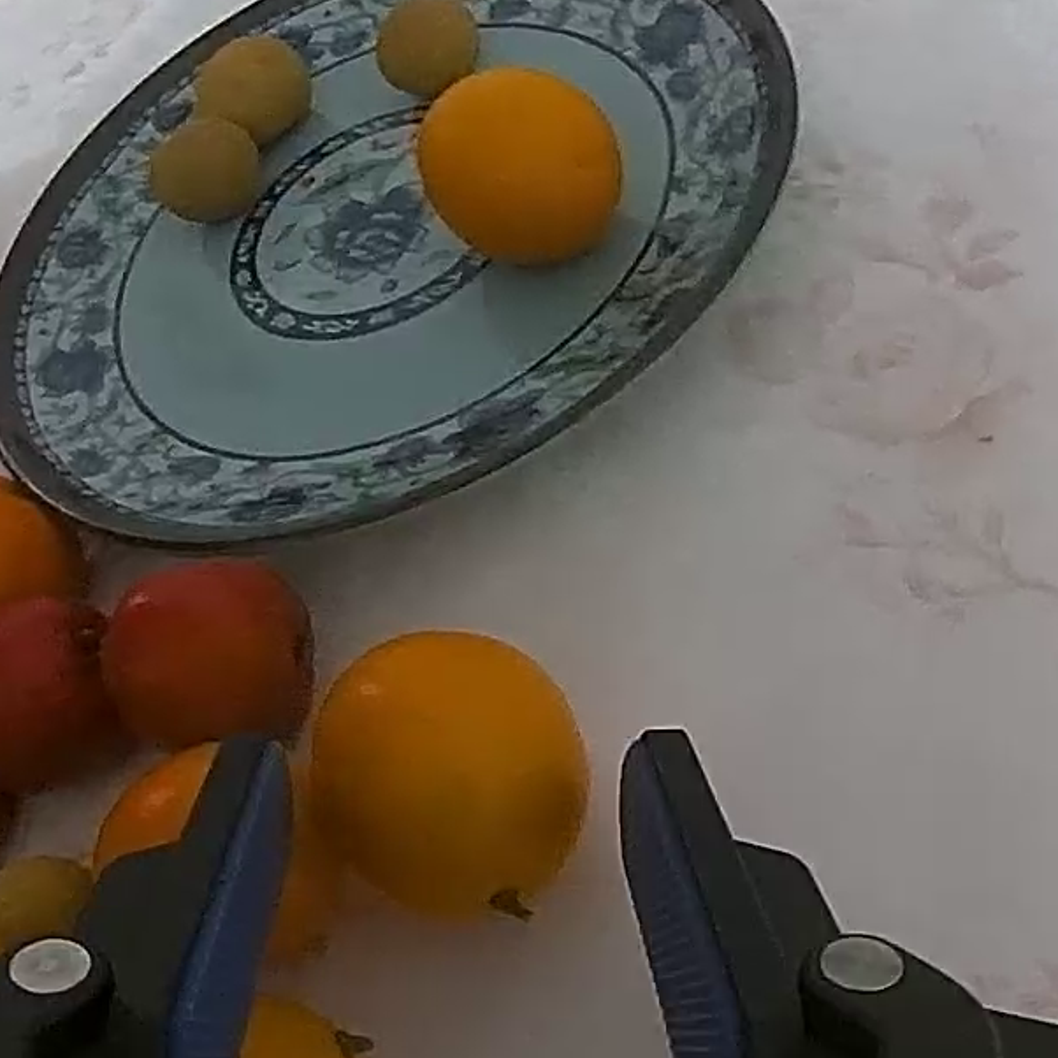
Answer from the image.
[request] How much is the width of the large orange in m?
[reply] 0.034 metres
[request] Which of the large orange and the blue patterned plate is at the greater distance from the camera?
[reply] the blue patterned plate
